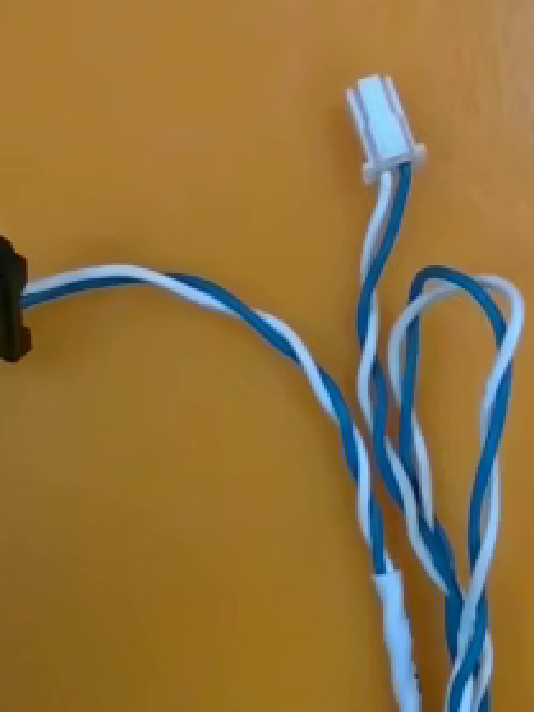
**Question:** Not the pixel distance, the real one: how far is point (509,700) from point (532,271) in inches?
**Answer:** approx. 1.7 inches

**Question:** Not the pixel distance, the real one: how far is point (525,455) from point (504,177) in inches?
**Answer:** approx. 1.1 inches

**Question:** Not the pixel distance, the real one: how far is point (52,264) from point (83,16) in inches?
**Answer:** approx. 0.9 inches

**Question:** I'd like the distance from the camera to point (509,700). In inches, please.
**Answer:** approx. 3.9 inches

